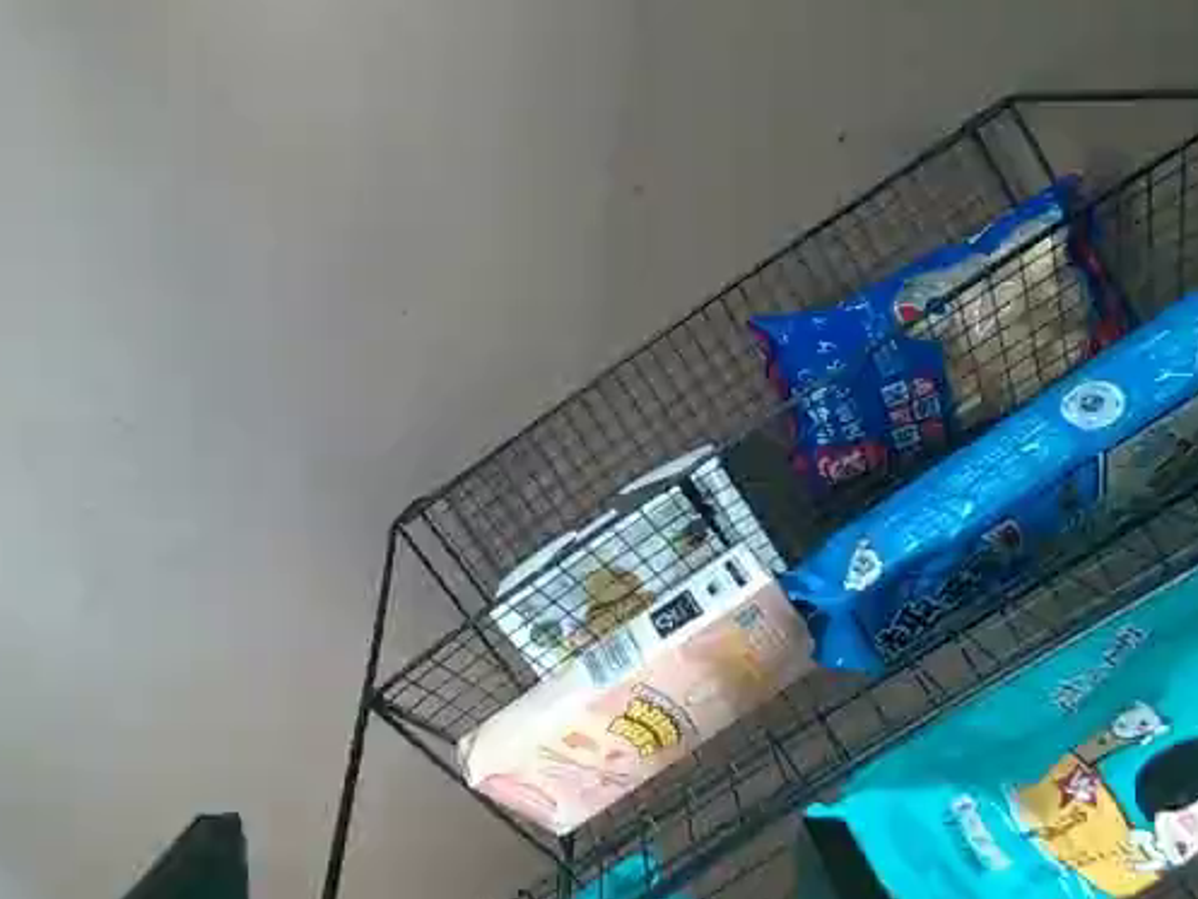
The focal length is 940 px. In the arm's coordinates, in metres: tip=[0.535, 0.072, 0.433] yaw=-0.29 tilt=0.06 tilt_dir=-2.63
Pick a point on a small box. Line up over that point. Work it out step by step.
Small box: pixel (717, 644)
Spot straight below the gripper: (598, 476)
Gap right in the image: about 0.054 m
Gap up in the image: about -0.043 m
Image right, in the arm's axes = (cos(yaw), sin(yaw)) = (cos(-0.29), sin(-0.29)) = (0.958, -0.286)
Image up, in the arm's axes = (-sin(yaw), cos(yaw)) = (0.286, 0.958)
Move = gap right * image right + gap up * image up = 0.054 * (0.958, -0.286) + (-0.043) * (0.286, 0.958) = (0.039, -0.057) m
Target = tip + move = (0.535, 0.072) + (0.039, -0.057) = (0.574, 0.015) m
Length of the move = sqrt(0.039^2 + (-0.057)^2) = 0.069 m
Lined up before moving (within 0.02 m)? 0.069 >= 0.02, so no
